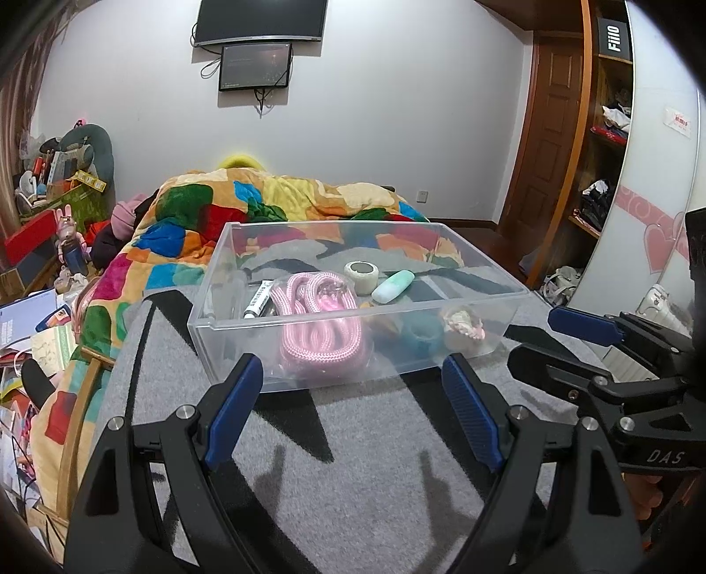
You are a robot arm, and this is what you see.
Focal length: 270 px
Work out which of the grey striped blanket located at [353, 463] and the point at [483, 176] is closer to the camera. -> The grey striped blanket located at [353, 463].
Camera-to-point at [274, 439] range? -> 6.0 in.
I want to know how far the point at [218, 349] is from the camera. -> 5.6 in.
